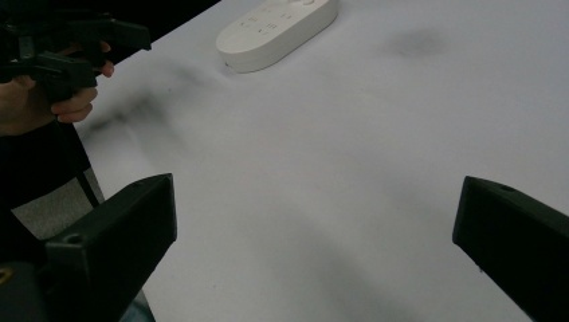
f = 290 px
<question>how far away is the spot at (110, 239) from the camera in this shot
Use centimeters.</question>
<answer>Close to 6.3 cm.</answer>
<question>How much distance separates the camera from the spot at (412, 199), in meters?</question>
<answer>Roughly 0.201 m from the viewpoint.</answer>
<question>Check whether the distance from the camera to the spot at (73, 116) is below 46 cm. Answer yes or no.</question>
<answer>yes</answer>
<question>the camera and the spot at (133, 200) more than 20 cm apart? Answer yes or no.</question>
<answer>no</answer>
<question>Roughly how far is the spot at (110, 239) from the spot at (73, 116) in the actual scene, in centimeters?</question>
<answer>About 33.8 cm.</answer>
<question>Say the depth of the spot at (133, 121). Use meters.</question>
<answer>About 0.380 m from the camera.</answer>
